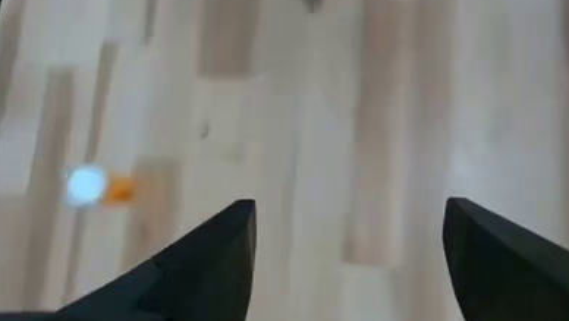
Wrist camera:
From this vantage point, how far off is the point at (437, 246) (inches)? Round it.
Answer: Looks like 15 inches.
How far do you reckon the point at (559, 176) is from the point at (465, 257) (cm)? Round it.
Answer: I get 34 centimeters.
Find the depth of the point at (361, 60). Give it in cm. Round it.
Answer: About 40 centimeters.
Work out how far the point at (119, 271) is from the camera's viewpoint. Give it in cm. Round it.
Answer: It's roughly 39 centimeters from the lens.
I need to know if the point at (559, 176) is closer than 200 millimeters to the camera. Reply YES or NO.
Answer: NO
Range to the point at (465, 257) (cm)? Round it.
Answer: Its depth is about 9 centimeters.
